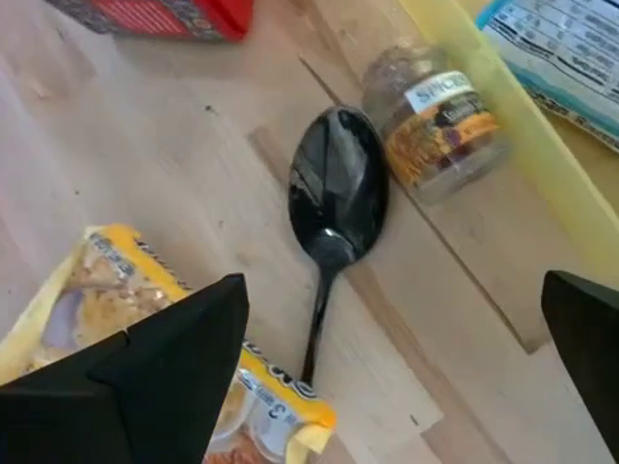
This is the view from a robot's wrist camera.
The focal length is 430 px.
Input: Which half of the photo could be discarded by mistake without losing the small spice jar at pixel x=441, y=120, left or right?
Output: Left
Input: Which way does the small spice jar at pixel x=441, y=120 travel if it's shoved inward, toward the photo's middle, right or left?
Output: Left
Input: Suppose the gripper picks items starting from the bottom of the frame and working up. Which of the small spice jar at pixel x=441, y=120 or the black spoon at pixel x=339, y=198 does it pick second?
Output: The small spice jar
